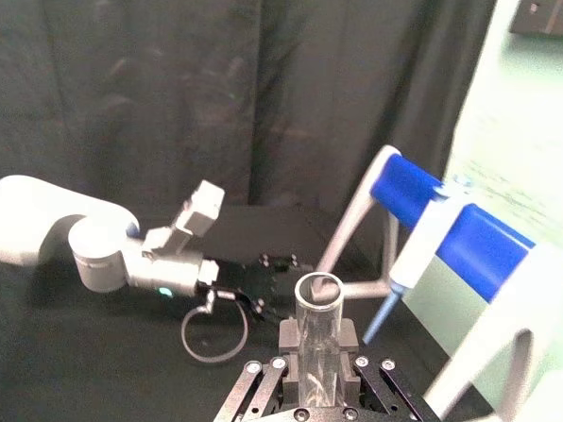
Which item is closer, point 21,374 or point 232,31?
point 21,374

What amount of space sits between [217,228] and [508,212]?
0.620m

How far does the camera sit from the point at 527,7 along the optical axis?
68.5cm

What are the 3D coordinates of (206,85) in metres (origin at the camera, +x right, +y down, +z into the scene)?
(-0.151, -0.253, 0.750)

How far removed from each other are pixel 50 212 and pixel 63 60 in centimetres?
38.2

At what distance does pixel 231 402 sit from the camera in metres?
0.140

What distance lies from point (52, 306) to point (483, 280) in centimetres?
55.8

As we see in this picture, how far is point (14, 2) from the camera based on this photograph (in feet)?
2.032

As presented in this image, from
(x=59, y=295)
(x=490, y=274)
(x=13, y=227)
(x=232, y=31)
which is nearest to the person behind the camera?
(x=490, y=274)

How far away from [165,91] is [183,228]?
45.9 cm

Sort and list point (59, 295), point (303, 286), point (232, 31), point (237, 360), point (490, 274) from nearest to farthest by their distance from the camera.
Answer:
1. point (303, 286)
2. point (490, 274)
3. point (237, 360)
4. point (59, 295)
5. point (232, 31)

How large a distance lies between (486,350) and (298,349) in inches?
10.20

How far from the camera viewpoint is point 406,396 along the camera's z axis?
0.466 ft

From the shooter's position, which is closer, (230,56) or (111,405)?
(111,405)

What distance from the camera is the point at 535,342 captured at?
0.352 m

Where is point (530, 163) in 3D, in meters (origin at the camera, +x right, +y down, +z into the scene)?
(0.498, -0.095, 0.729)

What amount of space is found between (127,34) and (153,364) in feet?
1.861

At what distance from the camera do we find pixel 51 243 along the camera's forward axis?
1.461ft

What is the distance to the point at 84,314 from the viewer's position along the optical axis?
53.0 cm

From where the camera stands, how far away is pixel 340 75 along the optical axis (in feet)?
2.670

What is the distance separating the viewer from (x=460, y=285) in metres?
0.912

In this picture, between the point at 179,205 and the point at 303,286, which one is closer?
the point at 303,286

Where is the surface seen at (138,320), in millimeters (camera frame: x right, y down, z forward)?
(-205, 158, 535)
